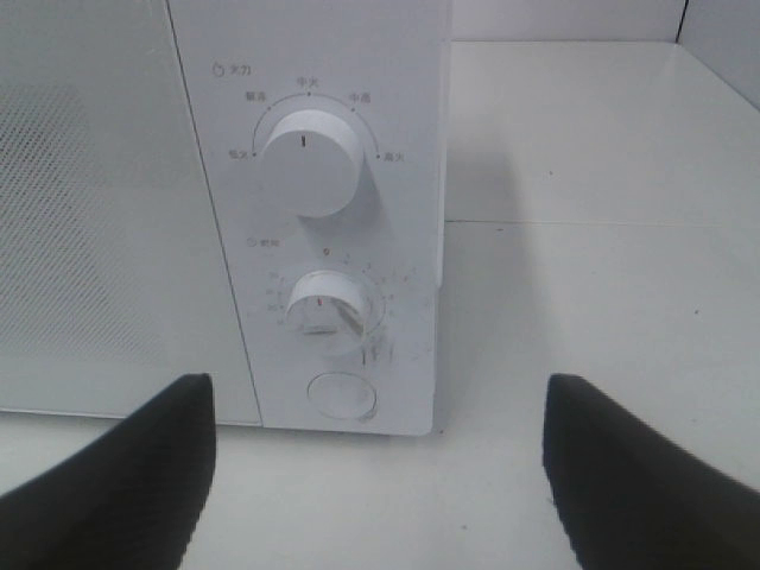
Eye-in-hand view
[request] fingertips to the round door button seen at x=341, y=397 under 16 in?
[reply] yes
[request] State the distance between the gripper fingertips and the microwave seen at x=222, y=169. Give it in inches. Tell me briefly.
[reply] Measured from the fingertips, the microwave seen at x=222, y=169 is 5.9 in away.
